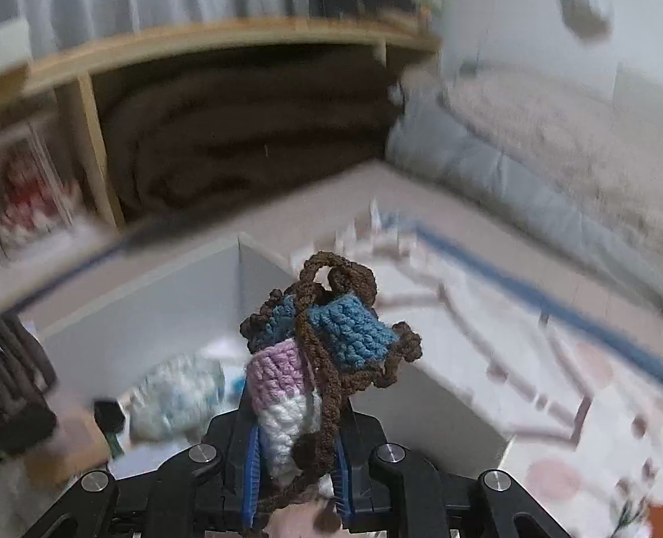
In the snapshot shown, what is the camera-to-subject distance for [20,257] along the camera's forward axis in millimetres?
399

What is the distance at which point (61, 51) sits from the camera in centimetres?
46.3

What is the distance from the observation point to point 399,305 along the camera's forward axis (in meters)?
0.418

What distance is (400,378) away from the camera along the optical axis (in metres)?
0.229

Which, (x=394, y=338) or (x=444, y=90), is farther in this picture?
(x=444, y=90)

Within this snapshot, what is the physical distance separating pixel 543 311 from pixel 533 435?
6.69 inches

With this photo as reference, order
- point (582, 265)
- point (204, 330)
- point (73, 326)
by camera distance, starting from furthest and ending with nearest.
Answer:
point (582, 265), point (204, 330), point (73, 326)

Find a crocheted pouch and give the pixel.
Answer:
(321,355)

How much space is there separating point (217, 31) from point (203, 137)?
0.646 feet

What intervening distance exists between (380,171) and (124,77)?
1.783 ft

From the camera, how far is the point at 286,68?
1.702 ft

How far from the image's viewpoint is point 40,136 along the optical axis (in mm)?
348

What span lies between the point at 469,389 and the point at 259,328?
0.937 ft

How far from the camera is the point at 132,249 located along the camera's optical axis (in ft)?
1.555

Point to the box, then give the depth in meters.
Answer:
(154,315), 0.259 meters

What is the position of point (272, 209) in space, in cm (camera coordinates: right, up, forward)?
(-9.7, 10.2, 58.7)

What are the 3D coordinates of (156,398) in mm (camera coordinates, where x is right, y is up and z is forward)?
(-129, -96, 229)

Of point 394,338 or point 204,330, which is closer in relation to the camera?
point 394,338

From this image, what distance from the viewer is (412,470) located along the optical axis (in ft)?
0.232
